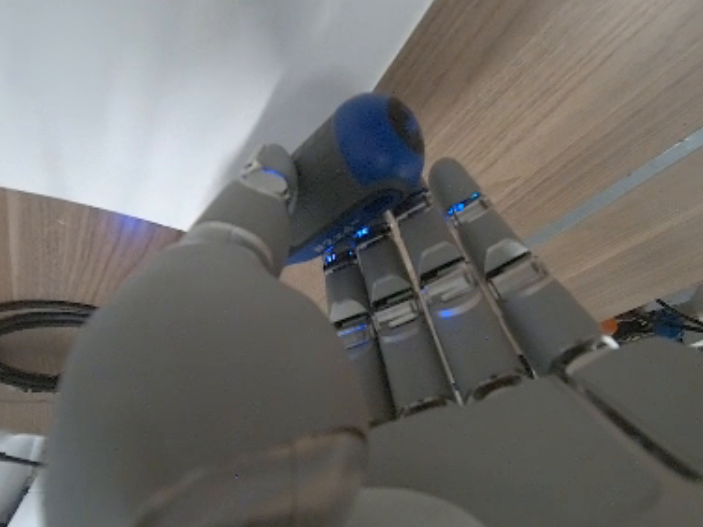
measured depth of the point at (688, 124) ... 0.27 metres
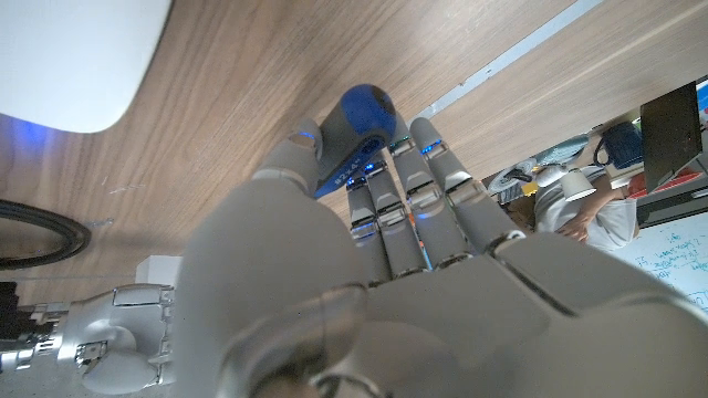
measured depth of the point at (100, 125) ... 0.16 metres
